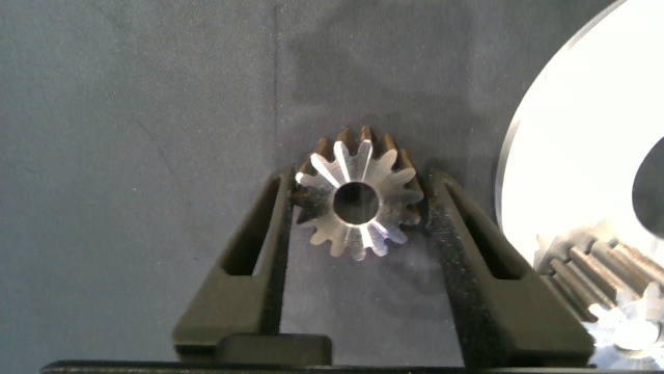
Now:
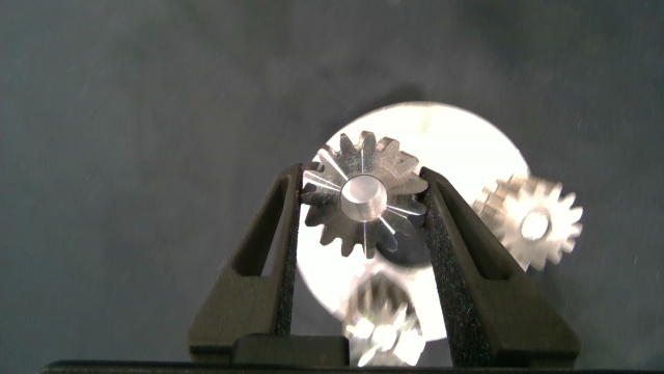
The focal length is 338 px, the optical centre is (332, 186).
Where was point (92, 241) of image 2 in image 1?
[159, 65]
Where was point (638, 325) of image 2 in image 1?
out of view
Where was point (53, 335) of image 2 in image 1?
[70, 199]
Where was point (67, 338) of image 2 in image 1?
[92, 209]
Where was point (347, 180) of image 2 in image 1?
moved
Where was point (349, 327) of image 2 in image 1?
[593, 309]
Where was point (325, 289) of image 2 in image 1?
[522, 235]
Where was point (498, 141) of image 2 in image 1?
out of view
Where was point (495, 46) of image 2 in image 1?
out of view
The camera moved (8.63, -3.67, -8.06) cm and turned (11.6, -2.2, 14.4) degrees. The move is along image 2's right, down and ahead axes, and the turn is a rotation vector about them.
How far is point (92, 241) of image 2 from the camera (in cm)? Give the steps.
Match in image 1: (159, 65)
Lens distortion: small
Corrected for the turn = (159, 65) rotated by (-11.6, 2.2, -14.4) degrees = (166, 181)
Shift in x = 166 - 92 = 74 px
Pixels from centre = 166 - 332 = -166 px
Depth = (focal length * move right - pixels from centre * move ahead) / shift = (338 * 8.63 - (-166) * (-8.06)) / 74 = (2916.94 - 1337.96) / 74 = 1578.98 / 74 = 21.3 cm
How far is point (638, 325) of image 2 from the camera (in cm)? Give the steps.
Match in image 1: out of view, so can't triangulate
Depth ≈ 20.1 cm
